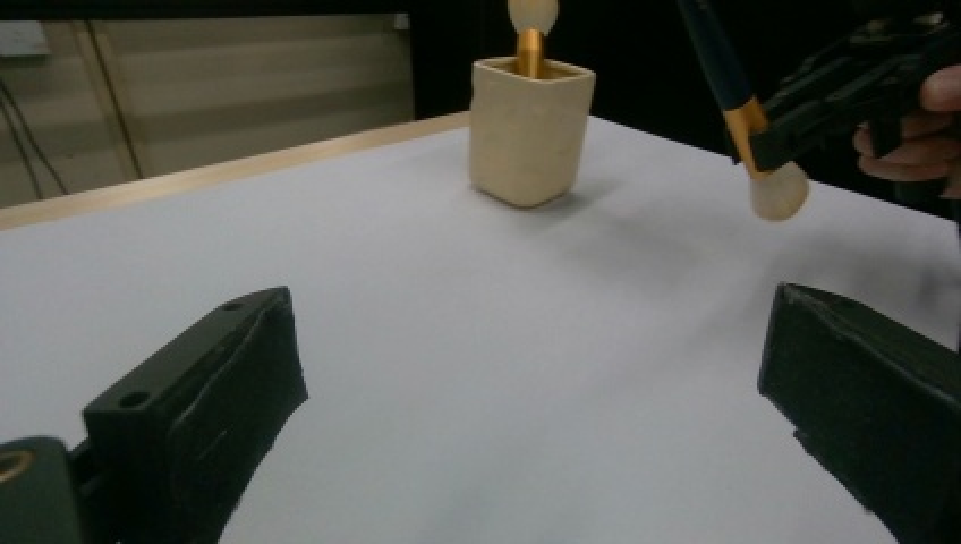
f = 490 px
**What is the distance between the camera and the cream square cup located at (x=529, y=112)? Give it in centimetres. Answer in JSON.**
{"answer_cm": 37.8}

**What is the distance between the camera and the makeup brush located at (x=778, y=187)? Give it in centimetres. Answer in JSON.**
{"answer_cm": 27.4}

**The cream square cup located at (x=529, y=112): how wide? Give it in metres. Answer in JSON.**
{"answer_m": 0.099}

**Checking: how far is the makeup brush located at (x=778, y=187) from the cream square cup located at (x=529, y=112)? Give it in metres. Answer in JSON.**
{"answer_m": 0.182}

